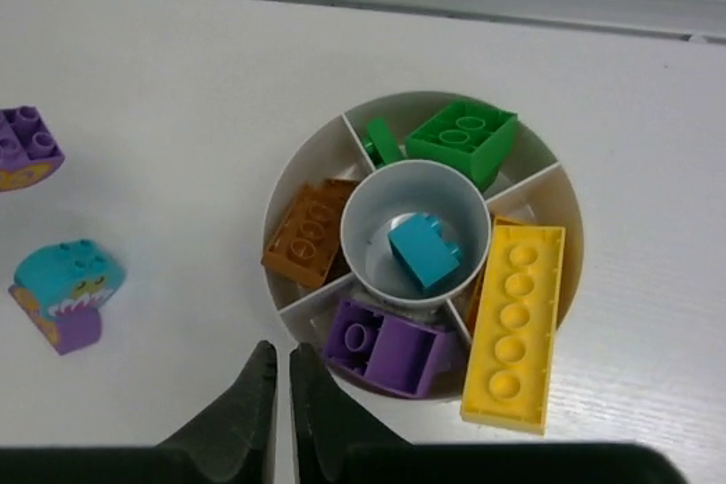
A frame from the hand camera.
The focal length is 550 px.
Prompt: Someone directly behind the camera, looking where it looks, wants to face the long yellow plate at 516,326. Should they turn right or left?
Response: Right

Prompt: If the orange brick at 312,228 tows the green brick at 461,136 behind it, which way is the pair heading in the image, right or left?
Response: Left

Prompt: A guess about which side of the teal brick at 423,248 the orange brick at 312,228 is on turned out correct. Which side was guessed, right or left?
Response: Left

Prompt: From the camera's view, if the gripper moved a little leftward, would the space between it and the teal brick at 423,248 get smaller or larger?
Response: Larger

